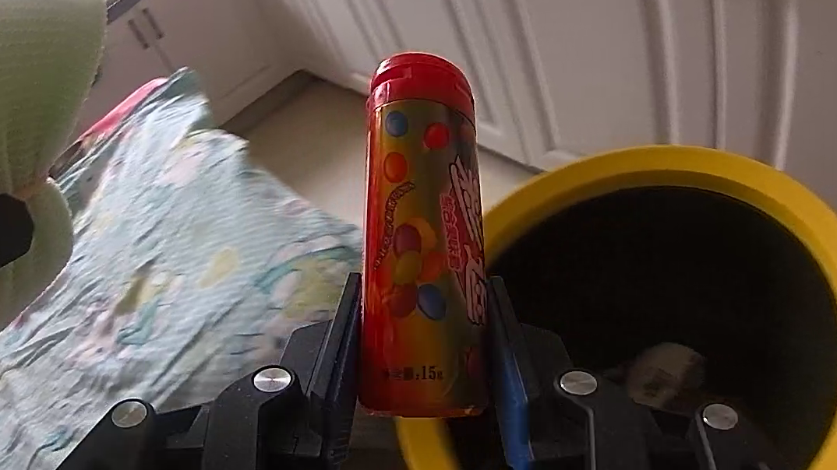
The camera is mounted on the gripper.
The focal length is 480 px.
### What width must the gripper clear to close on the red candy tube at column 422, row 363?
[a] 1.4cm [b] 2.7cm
b

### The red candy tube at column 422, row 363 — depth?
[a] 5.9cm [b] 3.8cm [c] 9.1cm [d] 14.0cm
c

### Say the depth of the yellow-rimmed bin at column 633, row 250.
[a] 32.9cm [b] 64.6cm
a

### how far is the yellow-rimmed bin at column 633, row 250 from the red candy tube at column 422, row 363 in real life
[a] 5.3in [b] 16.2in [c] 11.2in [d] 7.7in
c

